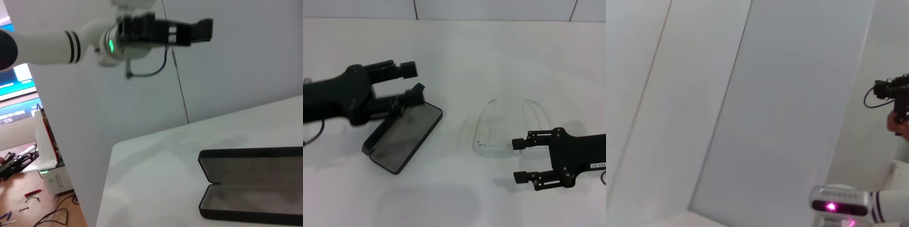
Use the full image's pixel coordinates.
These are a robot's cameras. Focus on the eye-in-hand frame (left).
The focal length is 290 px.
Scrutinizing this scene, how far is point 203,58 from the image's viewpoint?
764 mm

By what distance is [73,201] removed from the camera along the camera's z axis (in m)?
1.959

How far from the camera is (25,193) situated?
7.465ft

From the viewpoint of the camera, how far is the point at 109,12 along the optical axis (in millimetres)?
713

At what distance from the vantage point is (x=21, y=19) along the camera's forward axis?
70.8 cm

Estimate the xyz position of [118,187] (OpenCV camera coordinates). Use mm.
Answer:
(-69, 140, 554)

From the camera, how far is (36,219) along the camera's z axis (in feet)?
6.119

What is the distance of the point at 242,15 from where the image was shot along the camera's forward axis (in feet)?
2.427

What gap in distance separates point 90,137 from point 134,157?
7.65 inches

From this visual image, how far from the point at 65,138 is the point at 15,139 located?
3155mm

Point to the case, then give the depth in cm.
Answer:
[255, 186], 45.0 cm

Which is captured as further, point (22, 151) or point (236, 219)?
point (22, 151)

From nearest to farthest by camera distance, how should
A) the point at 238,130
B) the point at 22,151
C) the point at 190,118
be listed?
the point at 238,130 → the point at 190,118 → the point at 22,151

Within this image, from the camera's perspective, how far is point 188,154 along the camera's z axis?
2.039 ft

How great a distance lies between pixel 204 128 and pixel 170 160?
0.174 meters

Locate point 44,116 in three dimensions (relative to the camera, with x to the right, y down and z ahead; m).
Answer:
(-0.736, 0.010, 1.933)

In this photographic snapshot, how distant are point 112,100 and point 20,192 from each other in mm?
1922

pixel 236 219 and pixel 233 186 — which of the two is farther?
pixel 233 186
